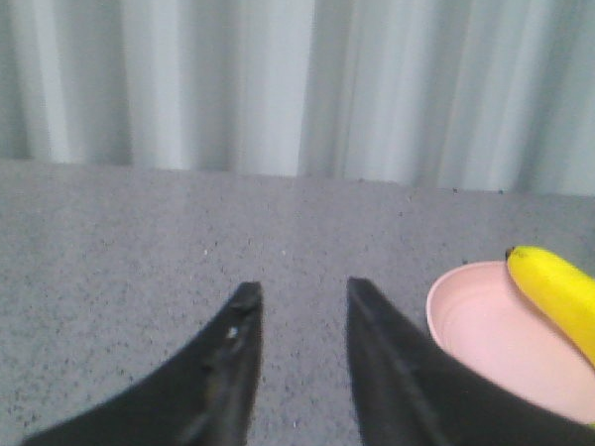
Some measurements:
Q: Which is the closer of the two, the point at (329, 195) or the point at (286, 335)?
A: The point at (286, 335).
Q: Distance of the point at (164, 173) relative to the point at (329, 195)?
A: 0.217 metres.
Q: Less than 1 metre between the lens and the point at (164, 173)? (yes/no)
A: Yes.
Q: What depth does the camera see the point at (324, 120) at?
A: 0.645 metres.
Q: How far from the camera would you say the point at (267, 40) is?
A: 0.601 metres.
